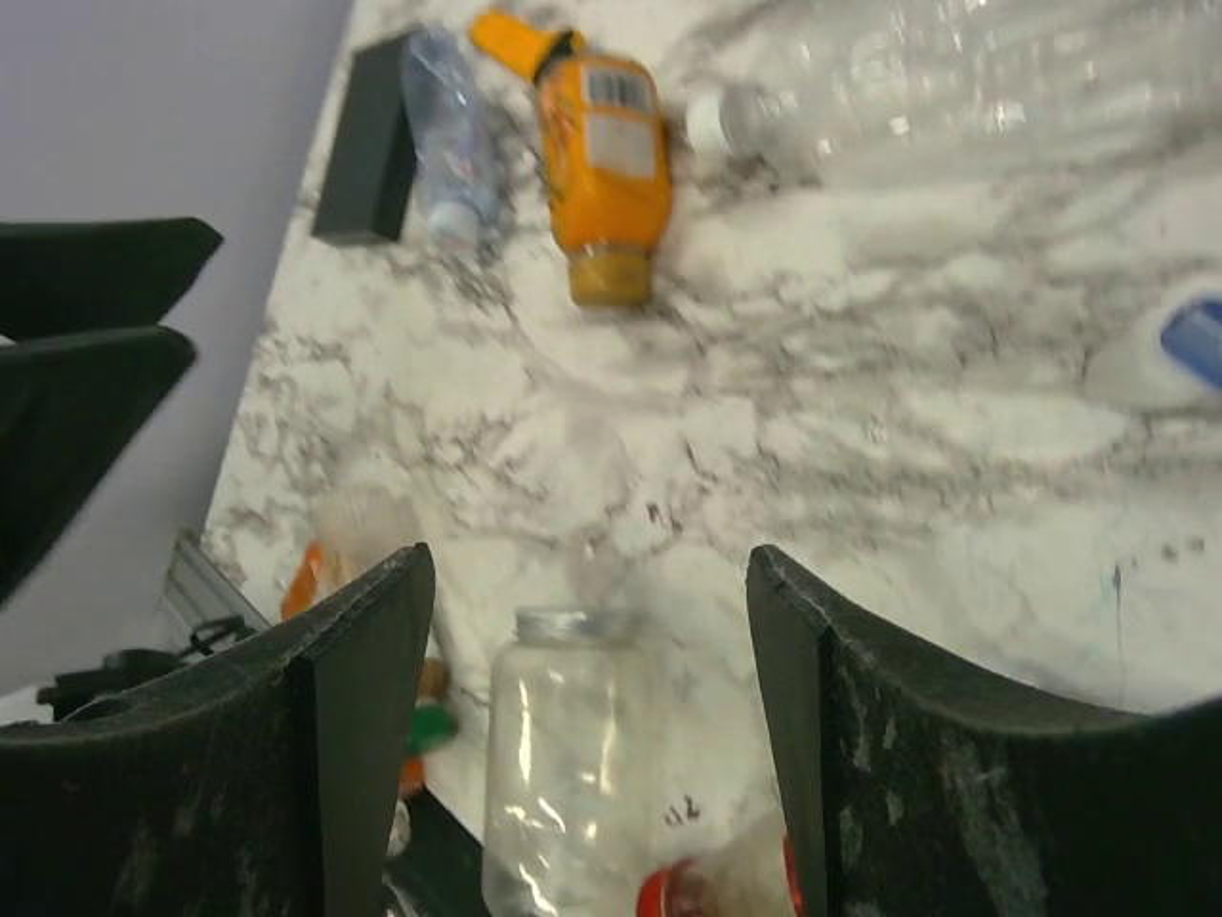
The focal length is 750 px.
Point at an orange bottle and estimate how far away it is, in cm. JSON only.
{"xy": [600, 113], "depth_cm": 35.6}
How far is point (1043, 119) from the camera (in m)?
0.277
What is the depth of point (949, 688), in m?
0.076
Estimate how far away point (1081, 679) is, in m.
0.243
